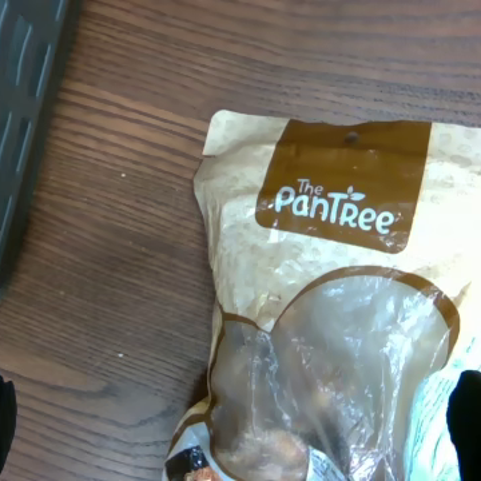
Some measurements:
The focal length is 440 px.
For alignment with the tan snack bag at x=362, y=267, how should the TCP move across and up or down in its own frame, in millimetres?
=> Right 67 millimetres, down 25 millimetres
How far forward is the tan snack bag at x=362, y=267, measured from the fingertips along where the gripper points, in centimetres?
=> 10.1 centimetres
